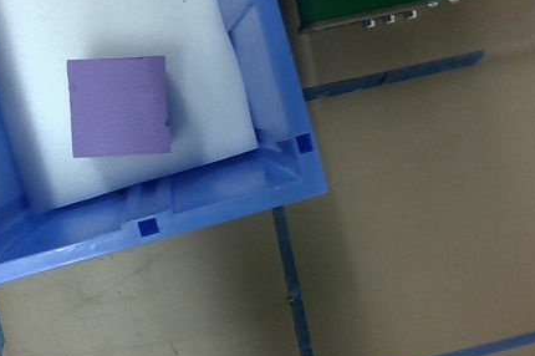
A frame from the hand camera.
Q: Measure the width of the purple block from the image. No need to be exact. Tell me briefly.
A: Width-wise, the purple block comes in at 0.06 meters.
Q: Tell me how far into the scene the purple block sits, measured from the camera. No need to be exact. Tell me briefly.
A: The estimated depth of the purple block from the camera is 0.35 meters.
